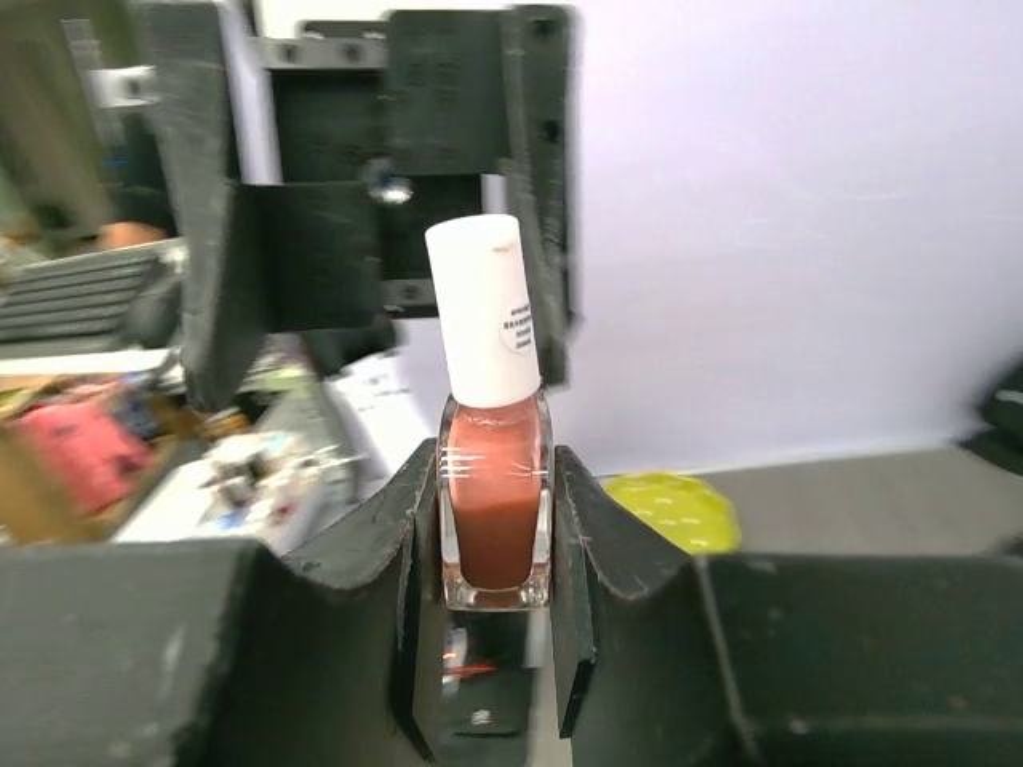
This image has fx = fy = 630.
[request] Decide: the polish bottle or the white cap, larger in actual size.
[reply] polish bottle
[request] check: width of the white cap < 0.036 m? Answer yes or no.
[reply] yes
[request] What's the distance to the white cap from the camera position? Use m. Just the number.
[reply] 0.10
[request] The polish bottle width? Use m. Just the number.
[reply] 0.02
